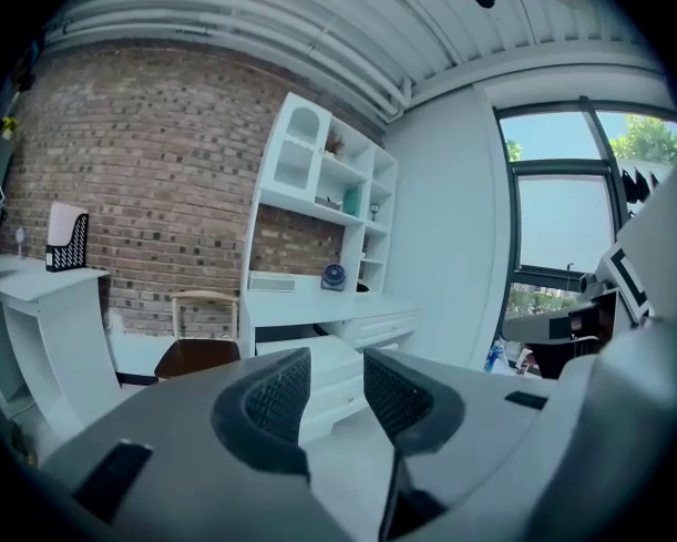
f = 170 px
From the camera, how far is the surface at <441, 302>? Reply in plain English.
The surface at <441, 302> appears at a camera distance of 1.029 m.
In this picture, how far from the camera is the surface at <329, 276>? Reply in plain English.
The depth of the surface at <329, 276> is 1.147 m.
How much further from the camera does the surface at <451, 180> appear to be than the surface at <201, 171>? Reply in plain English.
The distance from the camera to the surface at <451, 180> minus the distance to the surface at <201, 171> comes out to 0.287 m.
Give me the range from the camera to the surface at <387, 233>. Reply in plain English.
The surface at <387, 233> appears at a camera distance of 1.280 m.
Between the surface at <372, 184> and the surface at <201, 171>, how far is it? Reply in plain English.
Taking depth into account, the surface at <201, 171> and the surface at <372, 184> are 1.151 m apart.
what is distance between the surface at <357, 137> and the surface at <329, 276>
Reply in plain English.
A straight line from the surface at <357, 137> to the surface at <329, 276> would be 1.043 m long.
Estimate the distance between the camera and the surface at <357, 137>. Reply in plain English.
The distance between the lens and the surface at <357, 137> is 1.024 m.
